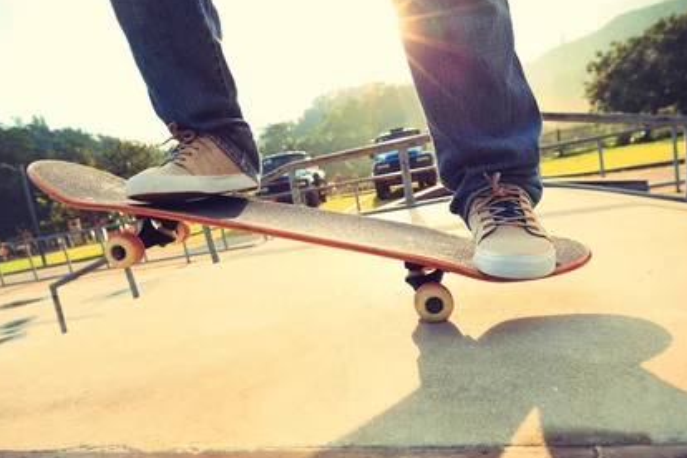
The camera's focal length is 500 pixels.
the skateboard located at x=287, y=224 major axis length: 78.1 centimetres
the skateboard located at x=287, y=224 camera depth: 68.7 centimetres
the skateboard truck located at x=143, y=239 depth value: 74.2 centimetres
